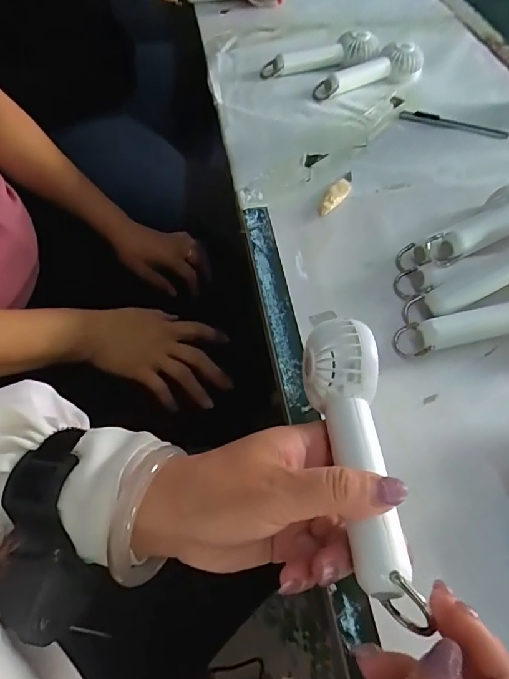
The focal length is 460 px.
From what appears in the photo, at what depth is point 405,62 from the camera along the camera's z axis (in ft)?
1.952

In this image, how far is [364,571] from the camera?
0.203 metres

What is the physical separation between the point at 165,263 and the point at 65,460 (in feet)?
1.497

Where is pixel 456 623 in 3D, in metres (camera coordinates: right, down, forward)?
(0.082, 0.115, 0.188)

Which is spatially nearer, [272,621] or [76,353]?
[76,353]

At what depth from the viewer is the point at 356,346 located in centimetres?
25.5

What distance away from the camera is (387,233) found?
0.442 metres

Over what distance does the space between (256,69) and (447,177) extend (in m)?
0.297

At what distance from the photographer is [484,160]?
0.514 m

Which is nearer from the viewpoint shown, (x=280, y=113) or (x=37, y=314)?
(x=37, y=314)

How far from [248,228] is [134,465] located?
0.278m

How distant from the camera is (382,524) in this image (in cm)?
20.8

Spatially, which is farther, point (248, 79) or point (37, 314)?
point (248, 79)

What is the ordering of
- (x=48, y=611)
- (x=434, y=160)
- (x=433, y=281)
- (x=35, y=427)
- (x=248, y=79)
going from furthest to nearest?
1. (x=248, y=79)
2. (x=434, y=160)
3. (x=433, y=281)
4. (x=35, y=427)
5. (x=48, y=611)

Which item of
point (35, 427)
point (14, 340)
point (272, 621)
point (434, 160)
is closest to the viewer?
point (35, 427)

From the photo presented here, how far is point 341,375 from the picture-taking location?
25.7 centimetres

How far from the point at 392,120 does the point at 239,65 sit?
8.70 inches

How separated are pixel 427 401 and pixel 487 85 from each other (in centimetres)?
51.4

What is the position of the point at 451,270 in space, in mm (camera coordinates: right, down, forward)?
(164, -57, 387)

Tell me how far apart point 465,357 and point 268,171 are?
0.274 meters

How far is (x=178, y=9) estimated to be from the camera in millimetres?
720

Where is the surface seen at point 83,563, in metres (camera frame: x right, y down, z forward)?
(-0.088, 0.115, 0.238)

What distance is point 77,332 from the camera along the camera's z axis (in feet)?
1.567
